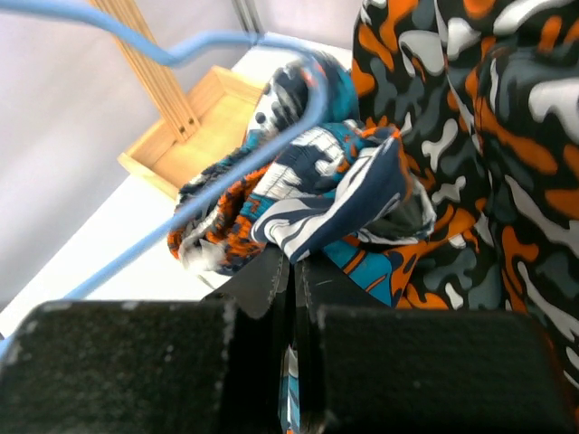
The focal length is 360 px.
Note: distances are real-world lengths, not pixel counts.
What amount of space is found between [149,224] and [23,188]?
0.180 metres

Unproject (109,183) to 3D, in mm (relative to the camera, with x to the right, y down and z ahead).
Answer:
(-319, -49, 600)

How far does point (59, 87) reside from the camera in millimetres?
488

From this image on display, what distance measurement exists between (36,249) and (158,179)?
0.231 m

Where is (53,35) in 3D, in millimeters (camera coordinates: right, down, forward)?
(-319, -230, 461)

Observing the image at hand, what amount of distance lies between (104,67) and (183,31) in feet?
0.512

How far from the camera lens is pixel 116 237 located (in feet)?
1.813

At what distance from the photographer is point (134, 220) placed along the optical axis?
1.845 ft

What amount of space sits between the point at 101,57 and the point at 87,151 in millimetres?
143

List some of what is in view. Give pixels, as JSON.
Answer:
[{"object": "blue-and-orange shorts", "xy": [335, 181]}]

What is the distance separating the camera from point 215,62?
0.682 meters

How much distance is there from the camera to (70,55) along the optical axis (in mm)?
484

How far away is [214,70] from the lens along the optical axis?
625 millimetres

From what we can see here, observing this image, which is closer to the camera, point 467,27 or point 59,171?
point 467,27

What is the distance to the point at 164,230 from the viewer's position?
538 millimetres

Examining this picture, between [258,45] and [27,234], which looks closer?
[27,234]

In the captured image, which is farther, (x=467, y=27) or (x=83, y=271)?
(x=83, y=271)

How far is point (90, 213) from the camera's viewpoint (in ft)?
1.951
